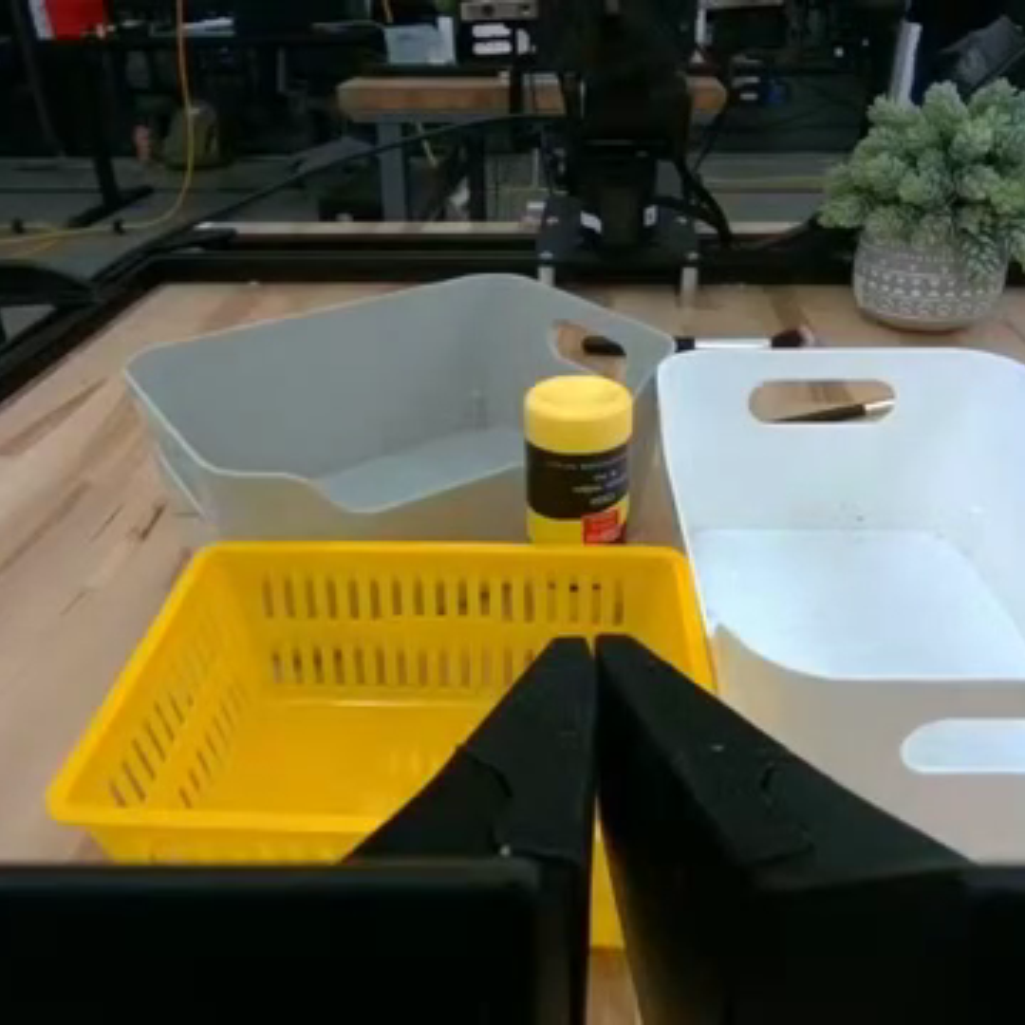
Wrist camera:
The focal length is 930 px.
1. Not the length, the width: how wide is the yellow bottle (cm)?
It's about 3.1 cm across.
2. Check the length of the yellow bottle. Use cm.
Probably 5.2 cm.
3. Looking at this photo, is the yellow bottle or the white bin at pixel (x=1009, y=642) farther from where the picture was taken?
The white bin is farther.
